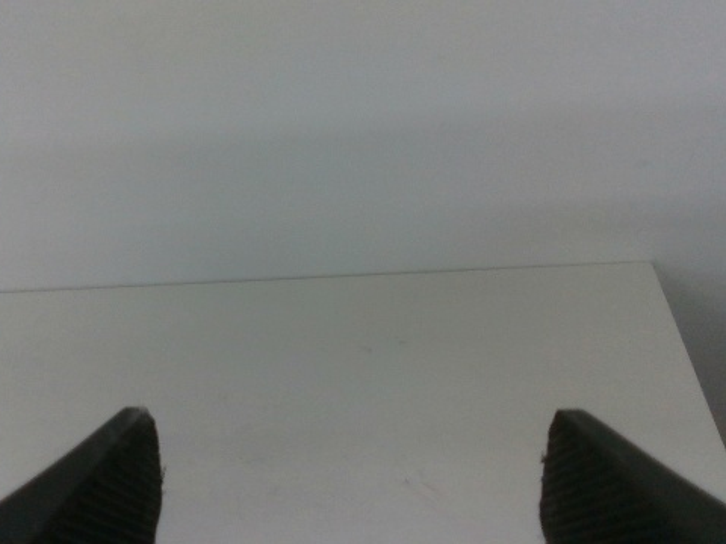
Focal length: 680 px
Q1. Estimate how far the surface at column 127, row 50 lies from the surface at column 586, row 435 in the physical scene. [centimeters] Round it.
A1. 51 centimeters

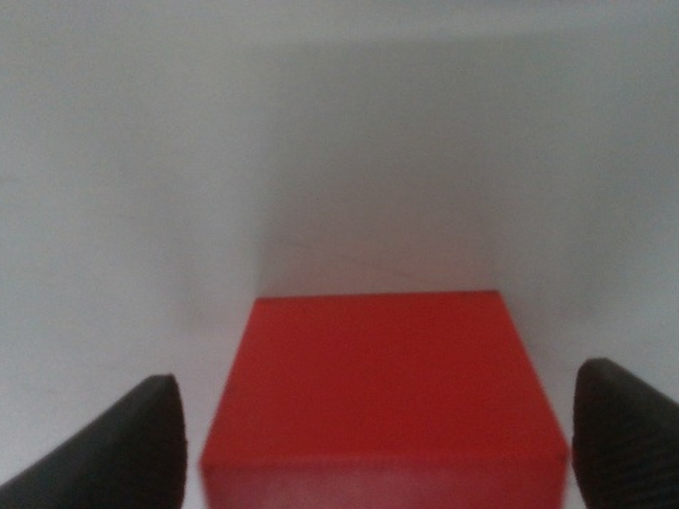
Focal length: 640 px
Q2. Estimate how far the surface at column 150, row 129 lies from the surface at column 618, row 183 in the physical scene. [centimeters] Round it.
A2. 10 centimeters

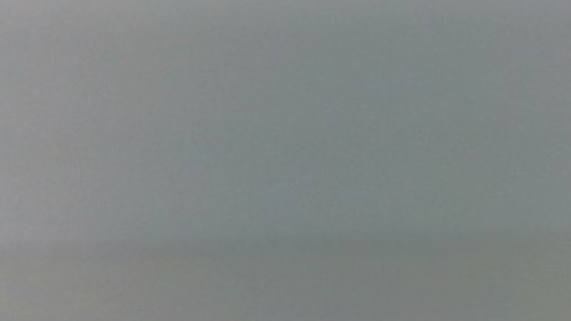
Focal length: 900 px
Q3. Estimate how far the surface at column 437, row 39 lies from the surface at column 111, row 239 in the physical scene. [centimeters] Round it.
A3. 29 centimeters

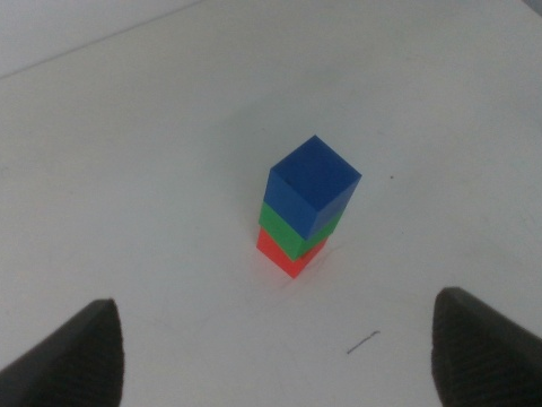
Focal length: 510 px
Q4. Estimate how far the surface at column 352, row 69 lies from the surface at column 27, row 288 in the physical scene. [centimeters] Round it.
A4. 45 centimeters

